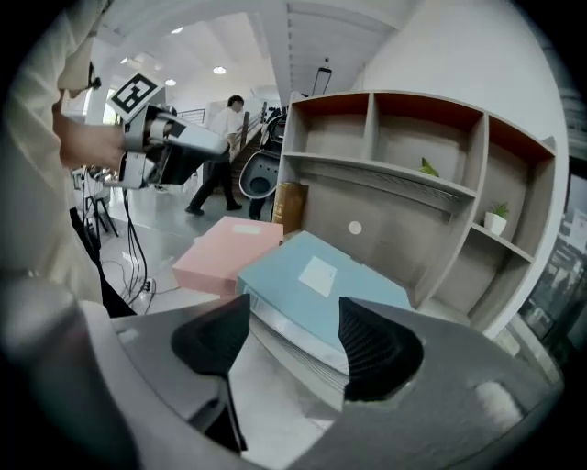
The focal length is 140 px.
The depth of the spot at [369, 293] is 23 centimeters.
Along the optical axis, the spot at [276, 162] is offset behind the spot at [389, 164] by 84 centimeters.
The scene depth at the spot at [227, 145] is 16 centimeters.
The spot at [409, 184] is at a depth of 34 centimeters.
The z-distance from the camera to the spot at [307, 275] is 23 centimeters.
Along the camera's viewing axis, the spot at [404, 164] is 35 centimeters out.
